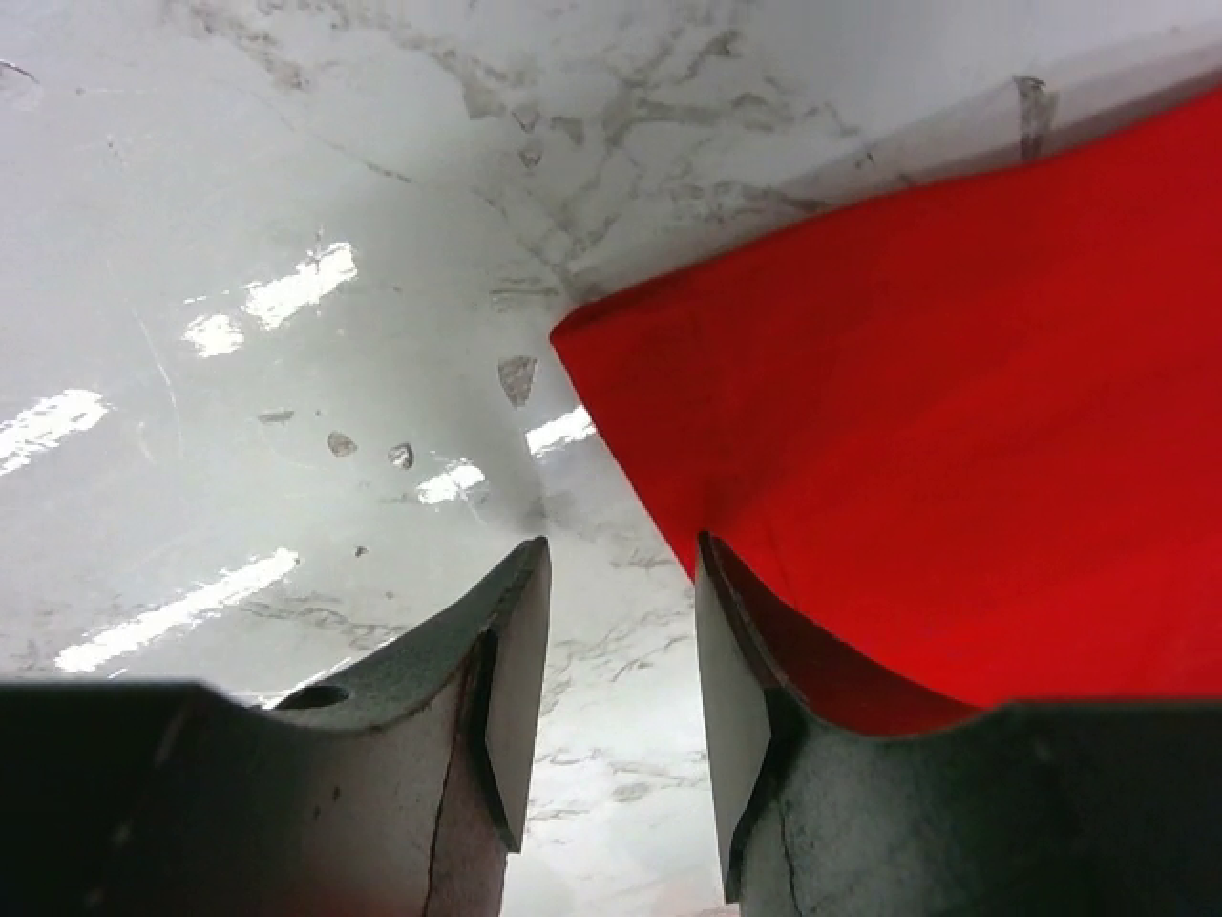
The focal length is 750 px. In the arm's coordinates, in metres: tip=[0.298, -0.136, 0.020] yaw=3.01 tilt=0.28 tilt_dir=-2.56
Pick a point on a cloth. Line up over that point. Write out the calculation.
Cloth: pixel (955, 421)
Where the gripper would land: (603, 519)
Gap right in the picture ≈ 0.073 m
Gap up in the picture ≈ 0.017 m
Picture right, in the arm's axes = (cos(yaw), sin(yaw)) = (cos(3.01), sin(3.01)) = (-0.991, 0.131)
Picture up, in the arm's axes = (-sin(yaw), cos(yaw)) = (-0.131, -0.991)
Move = gap right * picture right + gap up * picture up = 0.073 * (-0.991, 0.131) + 0.017 * (-0.131, -0.991) = (-0.075, -0.007) m
Goal = tip + move = (0.298, -0.136) + (-0.075, -0.007) = (0.223, -0.143) m
Length of the move = sqrt((-0.075)^2 + (-0.007)^2) = 0.075 m
Lined up to begin with (within 0.02 m)? 0.075 >= 0.02, so no
